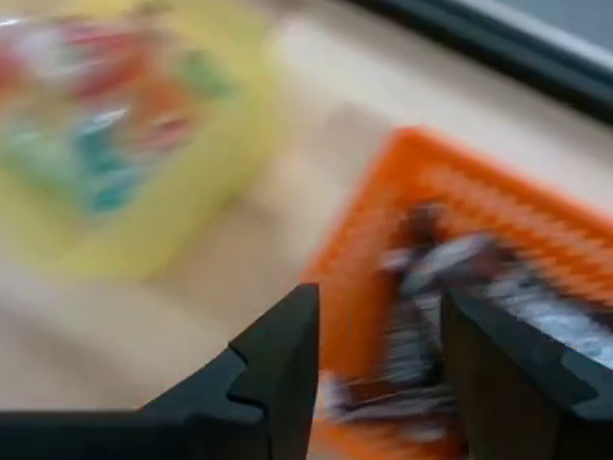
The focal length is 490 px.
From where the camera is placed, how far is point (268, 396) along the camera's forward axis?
0.06m

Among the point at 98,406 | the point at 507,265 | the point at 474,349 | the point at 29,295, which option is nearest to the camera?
the point at 474,349

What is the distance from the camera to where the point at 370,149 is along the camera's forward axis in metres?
0.25

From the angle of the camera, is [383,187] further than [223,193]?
No

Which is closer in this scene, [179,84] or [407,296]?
[407,296]

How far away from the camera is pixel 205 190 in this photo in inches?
8.50

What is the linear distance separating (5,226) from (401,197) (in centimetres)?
19.9

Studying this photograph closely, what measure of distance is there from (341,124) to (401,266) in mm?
86

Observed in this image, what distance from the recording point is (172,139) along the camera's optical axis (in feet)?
0.74

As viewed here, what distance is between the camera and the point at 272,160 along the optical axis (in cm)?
25.1

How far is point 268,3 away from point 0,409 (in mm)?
246

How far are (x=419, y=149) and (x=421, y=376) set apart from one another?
0.09 metres

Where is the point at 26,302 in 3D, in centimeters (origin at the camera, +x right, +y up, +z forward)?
(-13.2, -3.5, 24.1)

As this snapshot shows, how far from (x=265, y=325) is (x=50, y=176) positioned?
22.0cm

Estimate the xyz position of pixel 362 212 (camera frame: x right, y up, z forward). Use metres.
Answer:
(0.021, 0.006, 0.181)

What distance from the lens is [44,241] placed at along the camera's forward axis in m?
0.25

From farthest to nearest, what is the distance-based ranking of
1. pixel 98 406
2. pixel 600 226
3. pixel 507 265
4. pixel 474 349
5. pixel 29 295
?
1. pixel 29 295
2. pixel 98 406
3. pixel 507 265
4. pixel 600 226
5. pixel 474 349

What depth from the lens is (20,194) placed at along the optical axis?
26.1cm

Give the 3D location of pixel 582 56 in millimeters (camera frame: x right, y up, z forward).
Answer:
(137, 86, 231)

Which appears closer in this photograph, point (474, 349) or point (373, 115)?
point (474, 349)

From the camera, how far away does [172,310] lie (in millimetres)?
231

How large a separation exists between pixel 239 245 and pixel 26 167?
0.12 metres

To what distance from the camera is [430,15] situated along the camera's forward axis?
0.25m
